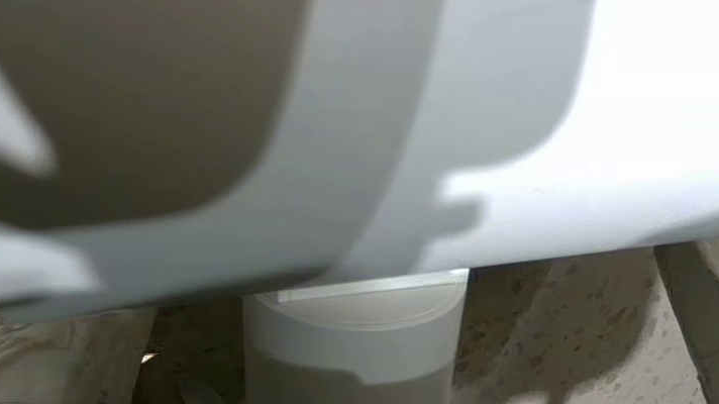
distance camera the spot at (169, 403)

The camera is 127 mm from the spot at (169, 403).

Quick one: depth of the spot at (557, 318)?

That's 170 mm.

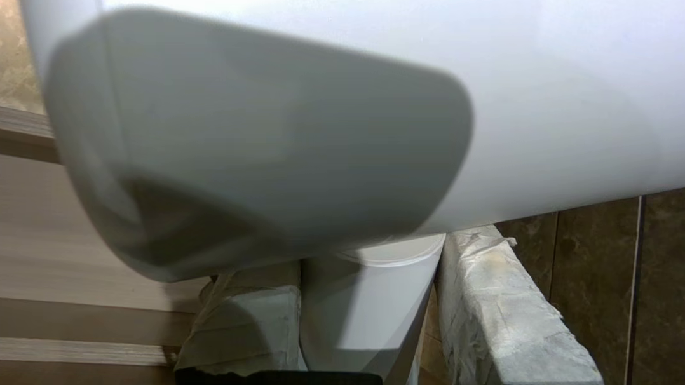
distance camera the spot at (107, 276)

The camera is 420 mm from the spot at (107, 276).

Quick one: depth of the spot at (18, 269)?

That's 393 mm.

